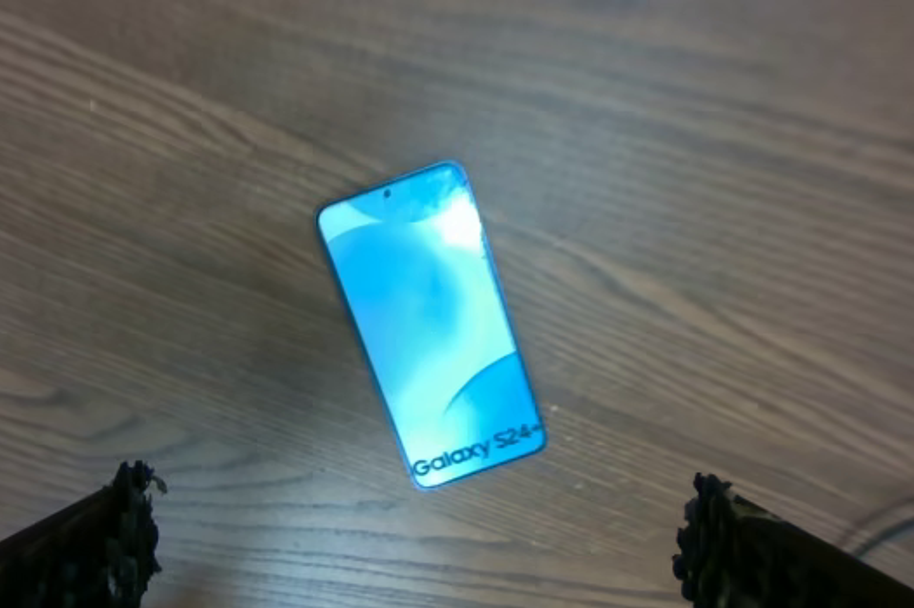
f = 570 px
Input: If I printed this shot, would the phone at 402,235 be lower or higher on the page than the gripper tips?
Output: In the shot, the phone at 402,235 appears higher than the gripper tips.
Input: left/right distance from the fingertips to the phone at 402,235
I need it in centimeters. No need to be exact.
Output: Close to 1 centimeter left.
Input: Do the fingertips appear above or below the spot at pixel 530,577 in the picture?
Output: The fingertips appear above the spot at pixel 530,577 in the picture.
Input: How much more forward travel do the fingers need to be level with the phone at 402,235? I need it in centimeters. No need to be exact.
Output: I'd say 19 centimeters.
